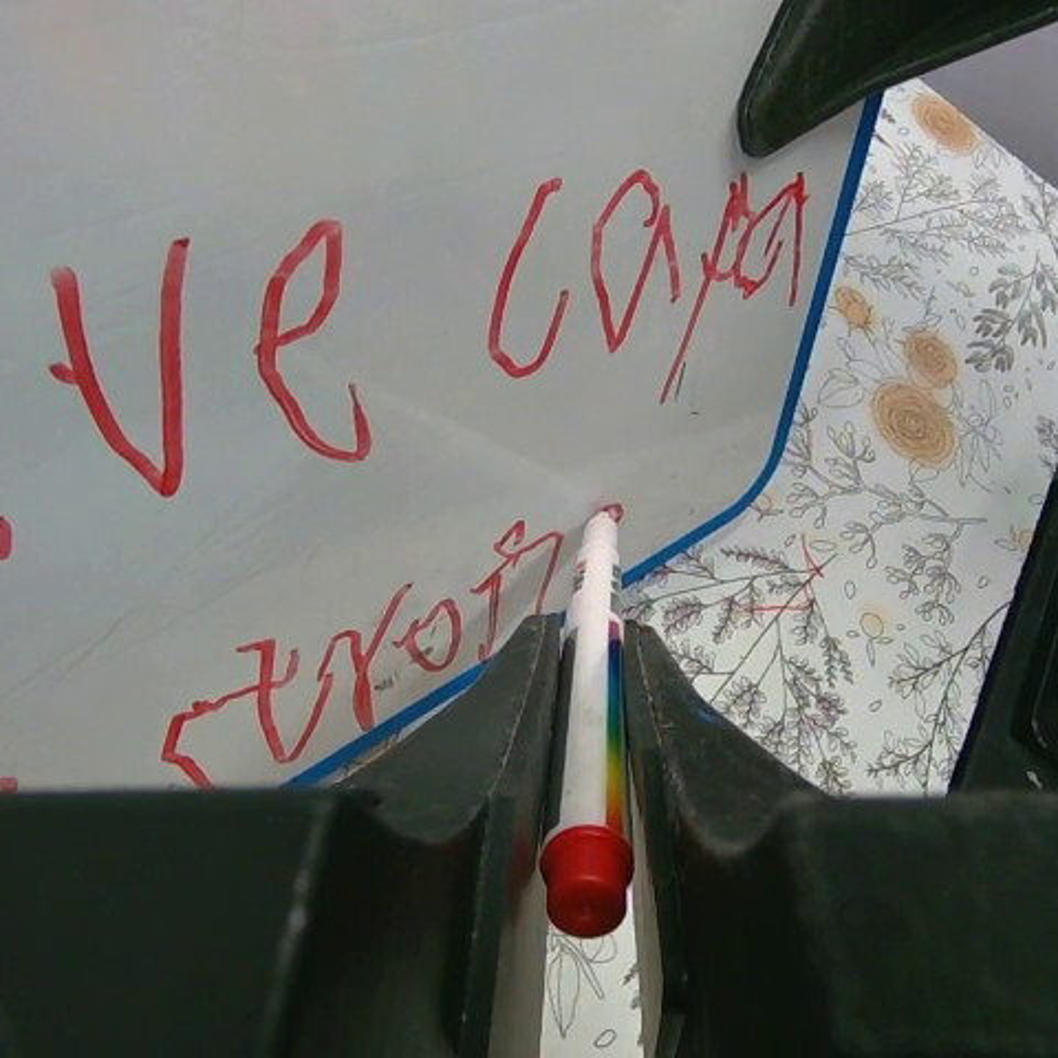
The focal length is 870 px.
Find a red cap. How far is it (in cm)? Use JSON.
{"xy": [585, 865], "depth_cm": 9.2}
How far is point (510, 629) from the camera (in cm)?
21.0
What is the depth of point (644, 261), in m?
0.17
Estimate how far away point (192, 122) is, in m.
0.10
